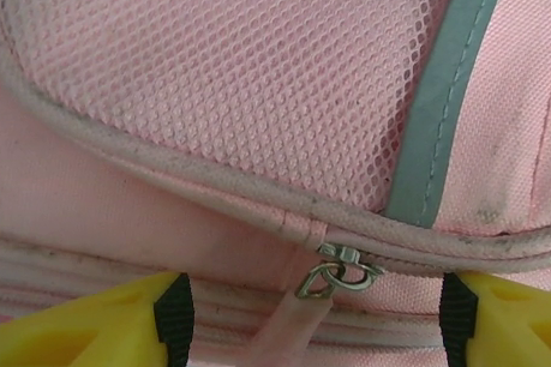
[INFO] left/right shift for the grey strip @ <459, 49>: right by 27 millimeters
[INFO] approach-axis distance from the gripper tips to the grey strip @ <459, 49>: 18 millimeters
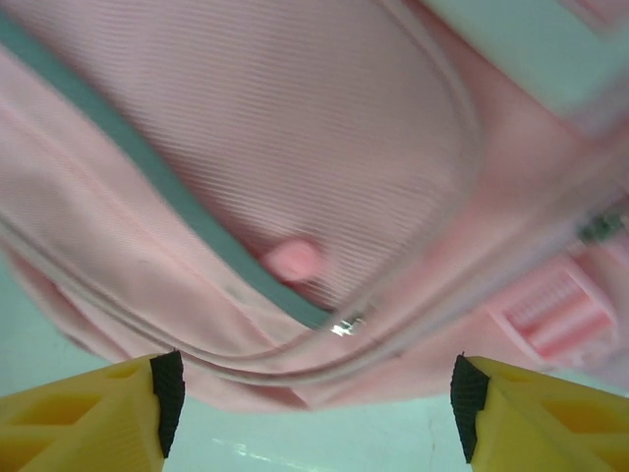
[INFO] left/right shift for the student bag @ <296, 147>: left by 8 millimeters
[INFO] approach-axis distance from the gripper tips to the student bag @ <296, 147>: 69 millimeters
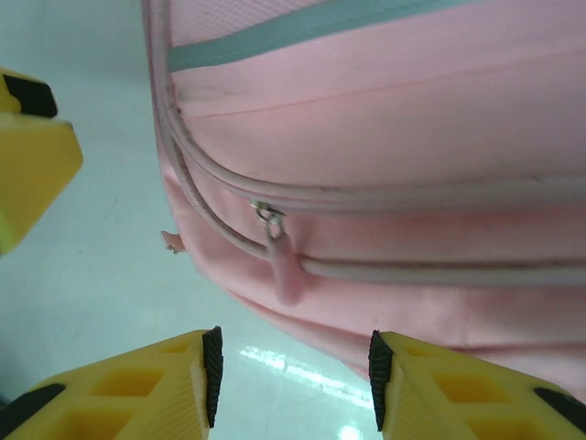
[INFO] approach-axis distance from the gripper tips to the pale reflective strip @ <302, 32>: 64 millimeters
